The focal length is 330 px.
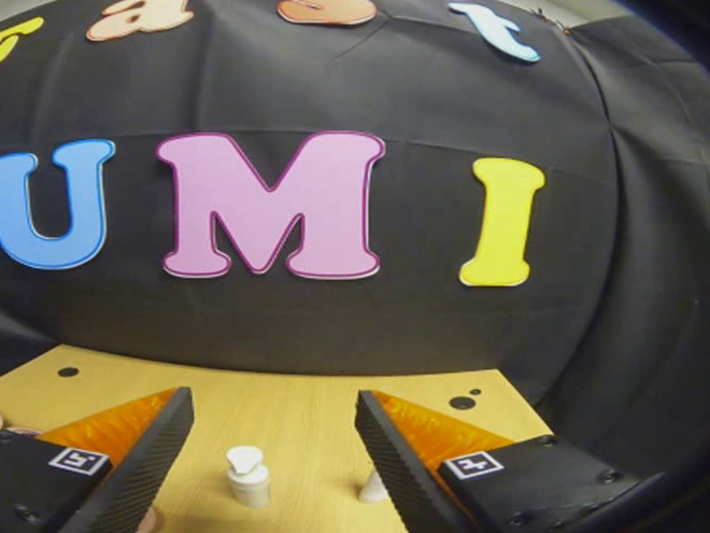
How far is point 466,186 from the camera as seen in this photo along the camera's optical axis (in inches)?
20.55

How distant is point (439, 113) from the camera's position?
471mm

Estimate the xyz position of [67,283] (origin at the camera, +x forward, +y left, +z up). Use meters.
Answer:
(0.464, 0.573, -0.032)

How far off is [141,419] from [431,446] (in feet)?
0.352

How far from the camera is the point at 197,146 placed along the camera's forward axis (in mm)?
429

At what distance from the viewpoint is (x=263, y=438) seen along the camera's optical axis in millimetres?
453

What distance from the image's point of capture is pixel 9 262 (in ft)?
1.260

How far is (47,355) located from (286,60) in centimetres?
94.1

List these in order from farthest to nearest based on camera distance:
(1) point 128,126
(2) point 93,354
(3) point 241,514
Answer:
(2) point 93,354 → (1) point 128,126 → (3) point 241,514

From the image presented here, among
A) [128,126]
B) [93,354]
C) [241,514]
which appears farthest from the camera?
[93,354]

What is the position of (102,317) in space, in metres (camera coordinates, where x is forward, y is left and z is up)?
(0.508, 0.505, -0.115)

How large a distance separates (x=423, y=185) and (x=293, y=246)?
243mm

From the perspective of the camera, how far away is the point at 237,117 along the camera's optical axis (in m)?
0.426

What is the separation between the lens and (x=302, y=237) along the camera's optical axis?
0.512m

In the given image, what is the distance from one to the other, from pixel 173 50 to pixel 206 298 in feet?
1.723

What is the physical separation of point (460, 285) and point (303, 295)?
0.294 metres

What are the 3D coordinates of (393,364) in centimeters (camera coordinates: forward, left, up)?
(64.2, -8.7, -22.4)

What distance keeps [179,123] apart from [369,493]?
68.0 cm

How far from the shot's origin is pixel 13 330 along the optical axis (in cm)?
41.6

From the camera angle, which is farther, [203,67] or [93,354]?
[93,354]

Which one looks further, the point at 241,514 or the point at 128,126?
the point at 128,126

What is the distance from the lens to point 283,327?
1.874ft
